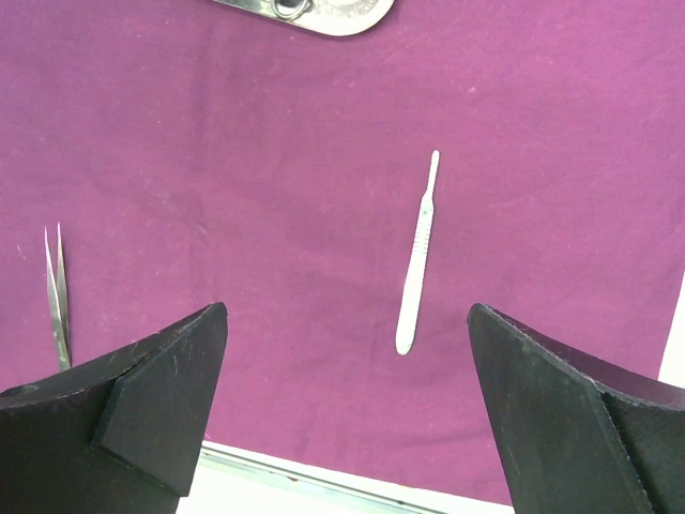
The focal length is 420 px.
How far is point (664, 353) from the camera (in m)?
0.259
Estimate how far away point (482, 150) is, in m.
0.257
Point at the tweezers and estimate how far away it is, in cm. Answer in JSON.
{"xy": [55, 293], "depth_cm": 33.9}
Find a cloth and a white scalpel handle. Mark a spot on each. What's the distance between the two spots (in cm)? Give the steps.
Cloth: at (268, 160), depth ≈ 28.4 cm
White scalpel handle: at (417, 257), depth ≈ 27.7 cm
Gap in the image plane ≈ 12.0 cm
Depth gap = 28.4 − 27.7 = 0.7 cm
Straight-line distance = √(gap in the image plane² + depth gap²) = √(12.0² + 0.7²) = 12.0 cm
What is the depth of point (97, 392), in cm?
7.5
